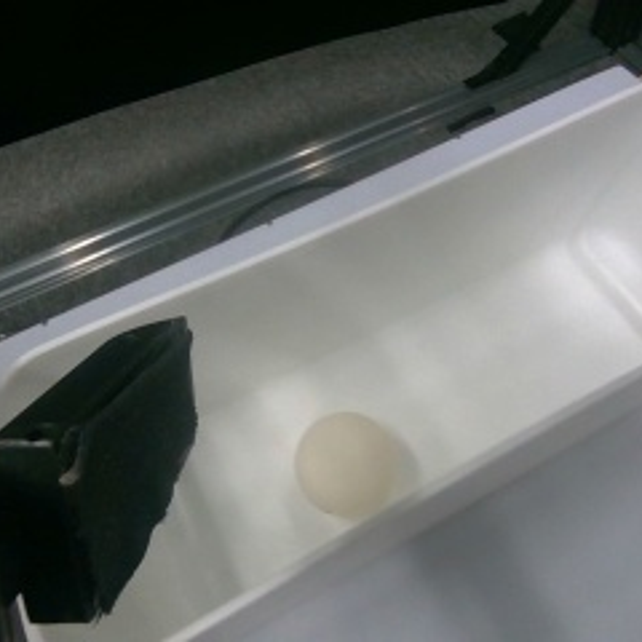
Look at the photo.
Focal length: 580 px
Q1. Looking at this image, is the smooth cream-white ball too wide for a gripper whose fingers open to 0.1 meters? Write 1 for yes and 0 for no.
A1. 0

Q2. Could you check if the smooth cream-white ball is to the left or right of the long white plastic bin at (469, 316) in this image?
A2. left

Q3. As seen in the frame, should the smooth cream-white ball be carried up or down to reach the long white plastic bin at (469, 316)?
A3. up

